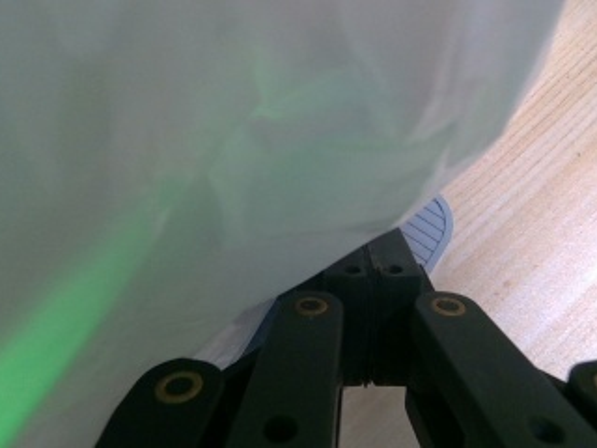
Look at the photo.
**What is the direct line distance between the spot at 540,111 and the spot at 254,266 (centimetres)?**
Best guess: 10.2 centimetres.

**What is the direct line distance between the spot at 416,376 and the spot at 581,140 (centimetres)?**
Best guess: 9.4 centimetres.

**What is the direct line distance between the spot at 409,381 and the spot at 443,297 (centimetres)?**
Best guess: 1.8 centimetres.

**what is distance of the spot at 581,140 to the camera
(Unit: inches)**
Approximately 4.6 inches.

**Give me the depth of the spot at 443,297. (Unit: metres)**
About 0.074 metres.

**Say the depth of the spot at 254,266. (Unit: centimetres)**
12.0 centimetres or so.

